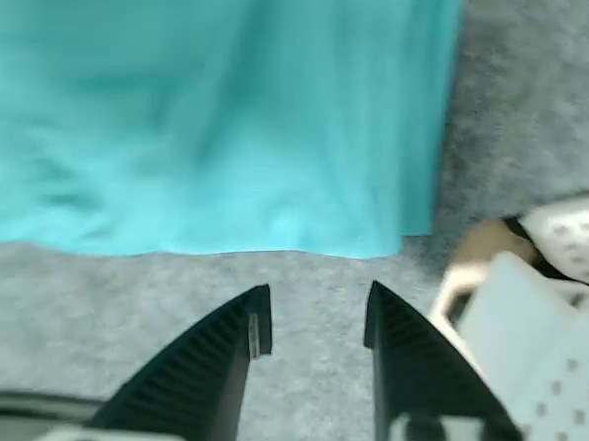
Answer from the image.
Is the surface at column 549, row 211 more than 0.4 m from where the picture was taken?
No.
